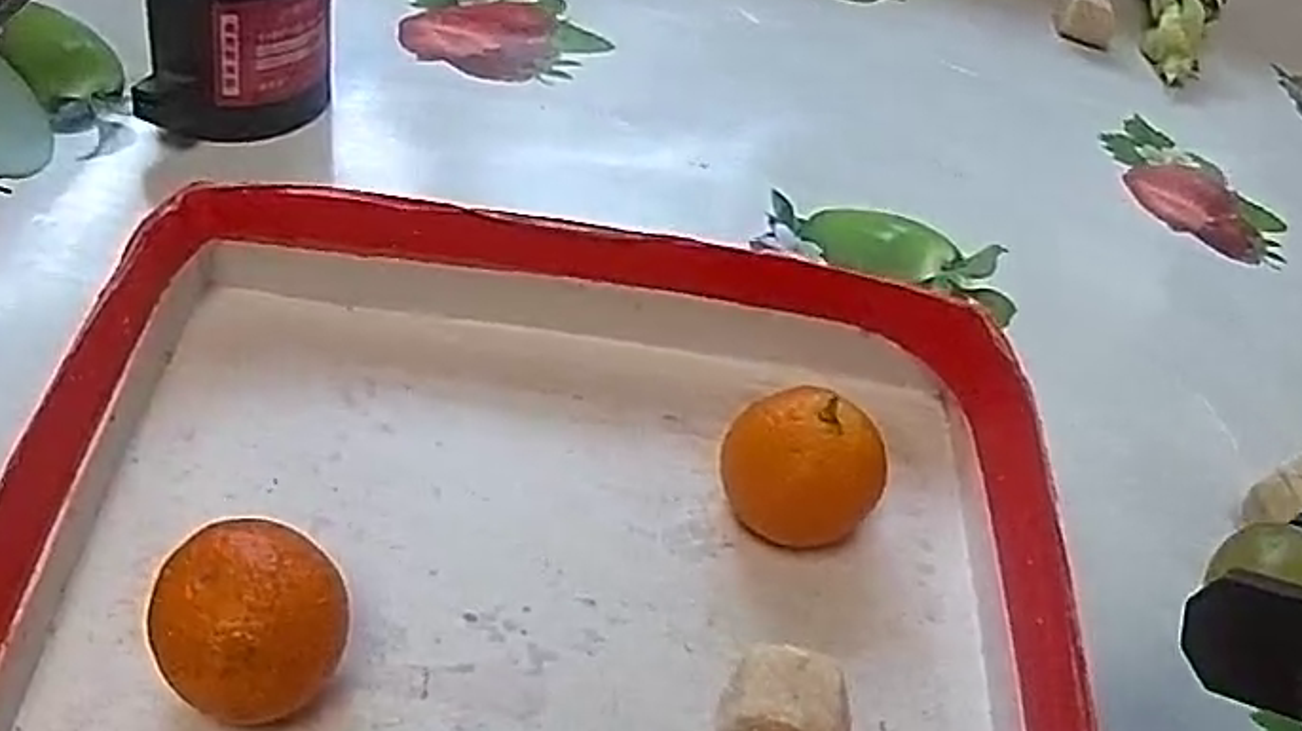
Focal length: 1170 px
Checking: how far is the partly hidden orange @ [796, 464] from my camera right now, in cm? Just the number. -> 23.3
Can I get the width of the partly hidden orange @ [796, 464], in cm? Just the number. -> 3.4
